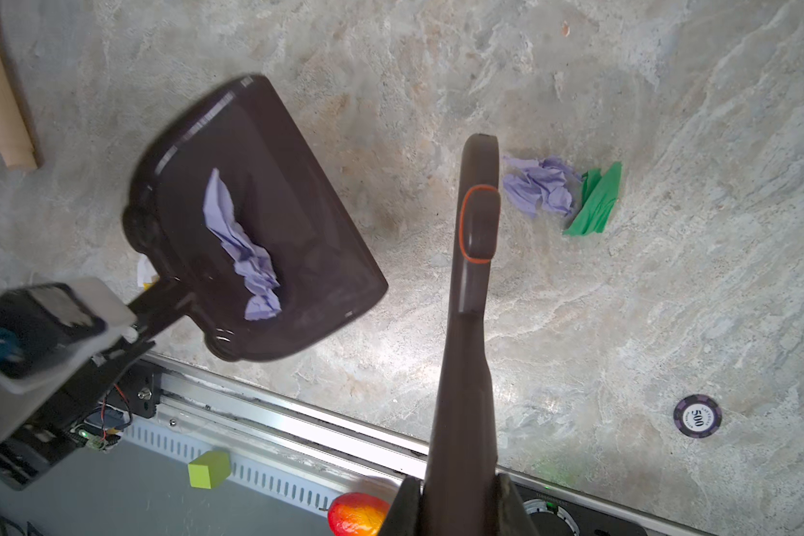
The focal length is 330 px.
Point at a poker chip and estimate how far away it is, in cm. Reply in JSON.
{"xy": [698, 416], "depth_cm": 30.9}
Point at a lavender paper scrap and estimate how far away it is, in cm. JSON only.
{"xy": [240, 248], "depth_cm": 23.3}
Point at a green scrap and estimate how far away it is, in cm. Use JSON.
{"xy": [598, 200], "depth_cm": 28.2}
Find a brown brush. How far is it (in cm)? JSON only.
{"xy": [474, 222], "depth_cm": 12.3}
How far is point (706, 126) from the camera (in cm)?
27.9
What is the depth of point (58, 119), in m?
0.411
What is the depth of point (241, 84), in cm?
21.0
